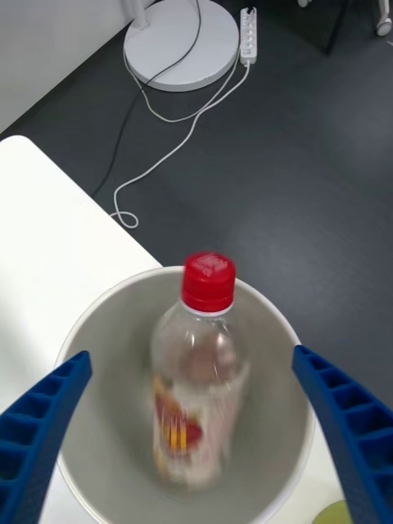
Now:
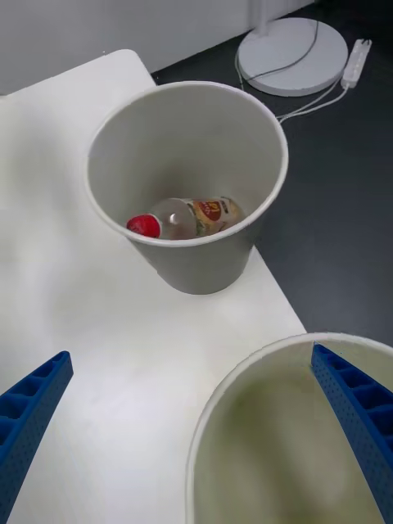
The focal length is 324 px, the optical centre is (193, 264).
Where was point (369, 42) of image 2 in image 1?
[254, 10]
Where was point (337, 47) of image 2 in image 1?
[225, 24]
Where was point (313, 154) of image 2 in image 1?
[238, 147]
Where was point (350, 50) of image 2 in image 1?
[238, 24]
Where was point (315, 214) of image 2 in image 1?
[260, 210]
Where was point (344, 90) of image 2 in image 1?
[246, 68]
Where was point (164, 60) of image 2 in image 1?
[47, 81]
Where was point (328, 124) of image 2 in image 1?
[242, 111]
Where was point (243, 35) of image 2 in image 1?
[123, 30]
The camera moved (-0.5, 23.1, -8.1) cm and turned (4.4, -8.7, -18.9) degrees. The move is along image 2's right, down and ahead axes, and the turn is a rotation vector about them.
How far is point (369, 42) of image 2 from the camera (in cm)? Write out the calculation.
Match in image 1: (254, 10)
Lens distortion: too large to triangulate
Depth ~ 171.3 cm
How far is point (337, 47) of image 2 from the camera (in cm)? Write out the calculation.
Match in image 1: (225, 24)
Lens distortion: too large to triangulate
Depth ~ 172.2 cm
